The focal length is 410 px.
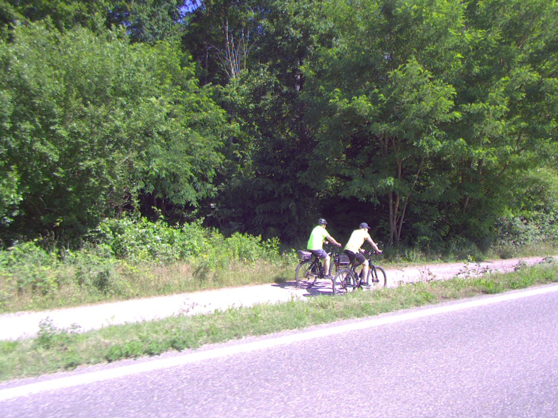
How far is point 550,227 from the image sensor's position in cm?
2339

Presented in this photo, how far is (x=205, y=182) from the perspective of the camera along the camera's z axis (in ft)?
62.6

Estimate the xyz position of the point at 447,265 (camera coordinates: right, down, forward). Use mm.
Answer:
(5796, 1874, 14610)

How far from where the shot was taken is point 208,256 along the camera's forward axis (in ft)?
40.5

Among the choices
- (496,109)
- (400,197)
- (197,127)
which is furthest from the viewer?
(197,127)

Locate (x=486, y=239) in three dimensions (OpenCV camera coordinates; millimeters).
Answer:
(8963, 1259, 18399)

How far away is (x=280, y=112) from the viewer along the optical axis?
66.5 ft

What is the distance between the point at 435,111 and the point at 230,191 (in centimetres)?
1226

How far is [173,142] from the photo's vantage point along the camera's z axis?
17428mm

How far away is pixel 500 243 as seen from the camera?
19210mm

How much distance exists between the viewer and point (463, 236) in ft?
61.0

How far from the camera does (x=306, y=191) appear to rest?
62.6 ft

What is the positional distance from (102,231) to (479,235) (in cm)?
1609

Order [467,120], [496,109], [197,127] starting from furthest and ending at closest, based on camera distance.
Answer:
[197,127]
[467,120]
[496,109]

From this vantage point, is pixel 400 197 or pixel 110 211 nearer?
pixel 110 211

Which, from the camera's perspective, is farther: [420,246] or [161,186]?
[161,186]

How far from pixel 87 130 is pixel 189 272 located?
14.4ft

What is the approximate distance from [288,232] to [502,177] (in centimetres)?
932

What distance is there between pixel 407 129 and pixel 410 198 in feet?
10.8

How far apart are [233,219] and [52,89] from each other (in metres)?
10.8

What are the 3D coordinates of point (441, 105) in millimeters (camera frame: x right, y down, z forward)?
(5124, -3164, 13202)

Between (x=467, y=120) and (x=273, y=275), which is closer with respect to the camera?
(x=273, y=275)

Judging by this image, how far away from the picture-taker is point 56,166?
11619mm
